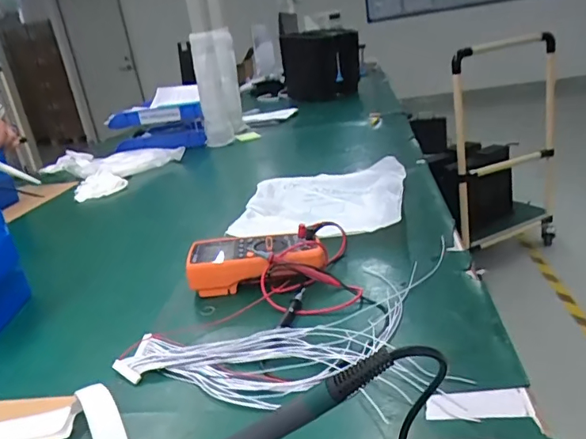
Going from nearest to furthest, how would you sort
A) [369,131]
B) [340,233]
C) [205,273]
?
[205,273], [340,233], [369,131]

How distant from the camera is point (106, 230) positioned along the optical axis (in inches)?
45.31

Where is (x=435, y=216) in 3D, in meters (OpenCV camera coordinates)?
(0.215, -0.005, 0.741)

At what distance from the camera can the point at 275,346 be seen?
1.689ft

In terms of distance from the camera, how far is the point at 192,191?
134.1cm

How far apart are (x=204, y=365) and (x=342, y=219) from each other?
0.406 m

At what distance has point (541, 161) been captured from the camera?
1961mm

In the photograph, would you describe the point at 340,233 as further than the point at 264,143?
No

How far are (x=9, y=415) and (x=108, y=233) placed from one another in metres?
0.716

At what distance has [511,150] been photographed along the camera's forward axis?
5.987 ft

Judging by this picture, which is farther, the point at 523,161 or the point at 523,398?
the point at 523,161

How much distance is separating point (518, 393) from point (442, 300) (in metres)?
0.157

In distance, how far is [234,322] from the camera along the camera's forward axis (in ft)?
1.966

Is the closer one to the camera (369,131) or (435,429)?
(435,429)

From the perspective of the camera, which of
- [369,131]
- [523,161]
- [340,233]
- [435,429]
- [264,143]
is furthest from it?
[523,161]

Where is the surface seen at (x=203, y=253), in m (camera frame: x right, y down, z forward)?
(-0.121, 0.046, 0.660)

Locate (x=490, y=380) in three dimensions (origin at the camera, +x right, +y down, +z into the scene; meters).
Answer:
(0.172, 0.140, 0.428)

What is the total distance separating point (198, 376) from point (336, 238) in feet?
1.019

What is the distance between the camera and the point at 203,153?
1405 mm

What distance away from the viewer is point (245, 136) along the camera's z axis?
57.77 inches

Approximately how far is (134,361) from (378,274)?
0.314 metres

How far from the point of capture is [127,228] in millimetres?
1165

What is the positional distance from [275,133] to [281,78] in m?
0.810
